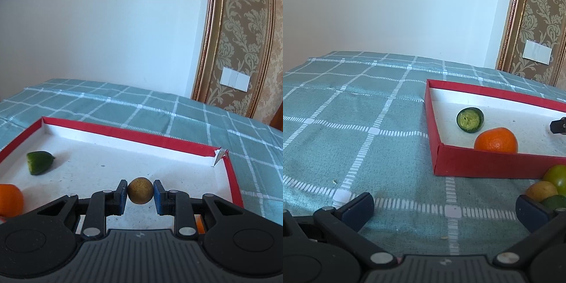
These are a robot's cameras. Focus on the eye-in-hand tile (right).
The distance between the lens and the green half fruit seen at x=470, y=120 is 26.4 cm.
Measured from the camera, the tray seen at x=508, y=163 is 19.5 cm away.
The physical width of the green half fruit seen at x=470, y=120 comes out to 3.4 cm.
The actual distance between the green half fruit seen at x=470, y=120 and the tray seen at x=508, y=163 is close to 8.8 cm.
